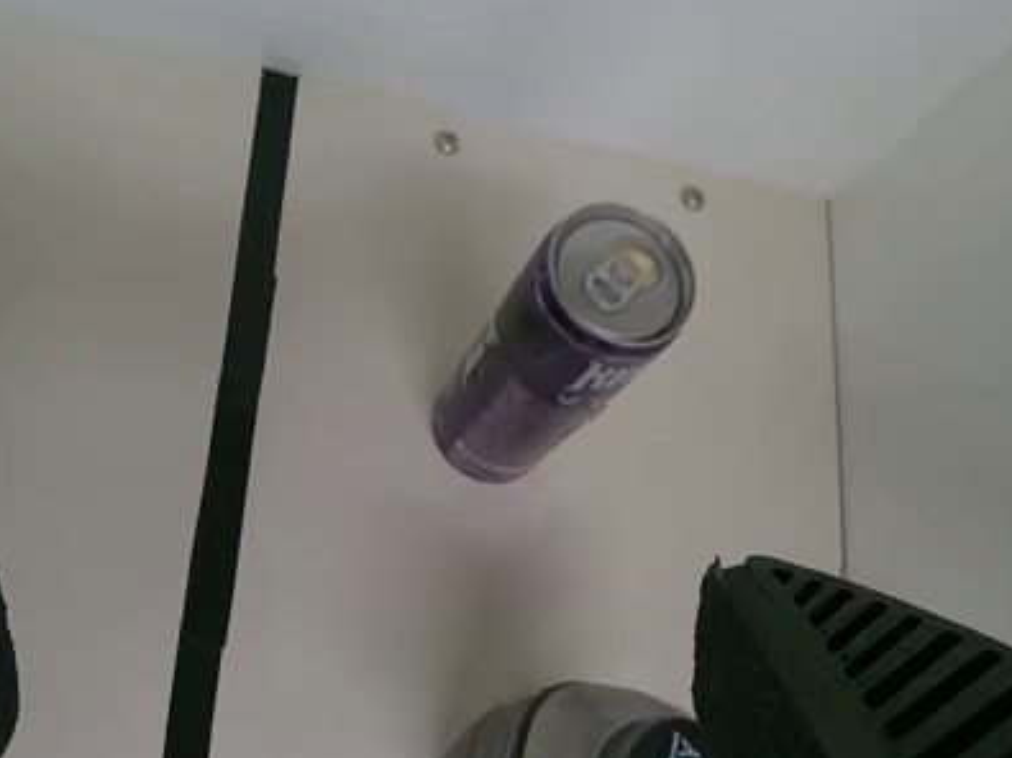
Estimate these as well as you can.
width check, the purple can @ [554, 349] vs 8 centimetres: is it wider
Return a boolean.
false
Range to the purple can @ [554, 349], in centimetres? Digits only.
34.9
